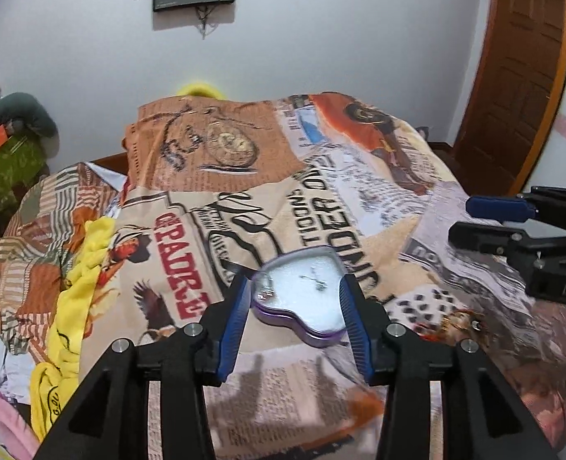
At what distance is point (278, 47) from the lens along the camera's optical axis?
42.90 inches

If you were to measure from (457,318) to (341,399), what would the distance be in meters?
0.135

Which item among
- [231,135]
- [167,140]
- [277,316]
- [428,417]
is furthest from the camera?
[231,135]

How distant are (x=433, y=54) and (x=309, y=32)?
98.5 cm

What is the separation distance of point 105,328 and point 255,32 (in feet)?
4.451

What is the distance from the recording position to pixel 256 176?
0.510 m

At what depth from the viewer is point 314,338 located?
0.210 m

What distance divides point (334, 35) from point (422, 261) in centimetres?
140.4

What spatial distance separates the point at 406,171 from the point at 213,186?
1.449 feet

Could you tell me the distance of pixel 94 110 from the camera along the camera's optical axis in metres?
0.987

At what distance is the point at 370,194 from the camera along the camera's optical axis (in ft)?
1.190

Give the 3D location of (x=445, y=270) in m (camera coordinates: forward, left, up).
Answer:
(0.247, -0.185, -0.049)

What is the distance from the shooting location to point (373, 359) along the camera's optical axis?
69mm

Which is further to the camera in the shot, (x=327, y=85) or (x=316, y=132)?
(x=327, y=85)

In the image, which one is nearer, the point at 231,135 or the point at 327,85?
the point at 231,135

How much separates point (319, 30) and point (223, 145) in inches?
43.24

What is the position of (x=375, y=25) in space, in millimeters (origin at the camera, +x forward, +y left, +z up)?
(1067, -538, 1215)

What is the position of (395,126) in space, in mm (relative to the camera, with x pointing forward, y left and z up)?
(651, -329, 303)

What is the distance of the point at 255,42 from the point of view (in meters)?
1.043

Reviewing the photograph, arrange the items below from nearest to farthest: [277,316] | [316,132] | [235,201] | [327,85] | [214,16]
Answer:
1. [277,316]
2. [235,201]
3. [316,132]
4. [214,16]
5. [327,85]

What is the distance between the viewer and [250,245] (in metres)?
0.290

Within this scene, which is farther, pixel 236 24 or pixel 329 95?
pixel 236 24

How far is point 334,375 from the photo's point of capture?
0.649ft
